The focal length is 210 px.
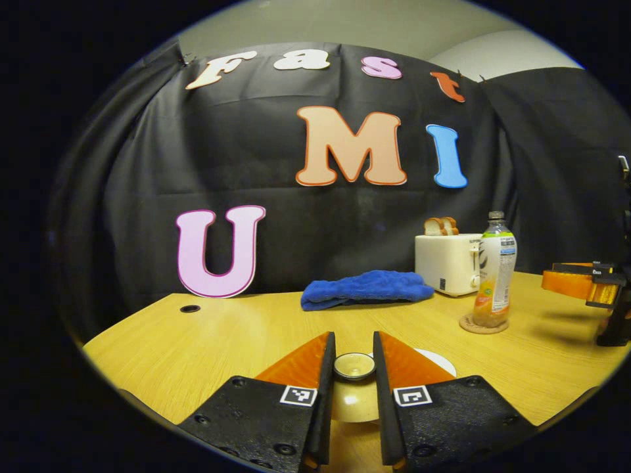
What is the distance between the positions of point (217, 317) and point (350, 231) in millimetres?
471

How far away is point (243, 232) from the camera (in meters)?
0.603

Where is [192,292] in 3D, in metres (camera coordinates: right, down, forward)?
(-0.382, 0.186, 0.541)

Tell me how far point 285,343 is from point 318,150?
60.6 centimetres

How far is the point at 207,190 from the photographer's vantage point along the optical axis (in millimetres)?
582

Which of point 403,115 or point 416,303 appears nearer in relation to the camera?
point 416,303

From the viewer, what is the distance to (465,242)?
38.4cm

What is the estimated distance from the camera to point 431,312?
1.133 feet

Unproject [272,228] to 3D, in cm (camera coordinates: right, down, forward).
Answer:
(-13.0, -2.8, 62.3)

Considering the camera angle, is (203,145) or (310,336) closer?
(310,336)

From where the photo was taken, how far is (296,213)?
0.633 metres

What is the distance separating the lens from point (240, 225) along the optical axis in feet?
1.979

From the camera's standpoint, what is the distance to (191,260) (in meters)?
0.548

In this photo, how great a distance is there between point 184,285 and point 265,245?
0.964 feet

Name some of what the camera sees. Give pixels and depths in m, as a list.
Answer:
- blue towel (365, 288): 0.449 m

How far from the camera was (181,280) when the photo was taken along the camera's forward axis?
0.538m

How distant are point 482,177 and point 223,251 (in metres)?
0.951

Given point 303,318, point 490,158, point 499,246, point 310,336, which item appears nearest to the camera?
point 499,246
